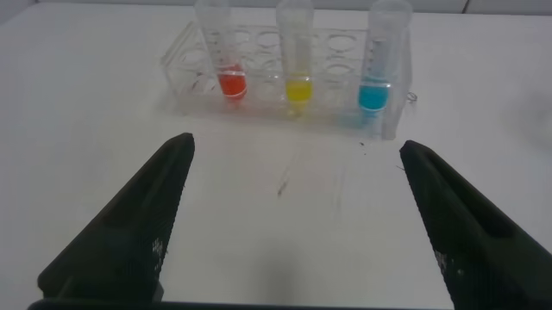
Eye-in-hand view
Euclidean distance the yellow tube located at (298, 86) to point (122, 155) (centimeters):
21
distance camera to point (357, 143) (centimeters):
29
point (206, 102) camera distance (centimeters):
35
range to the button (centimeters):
Can't see any button.
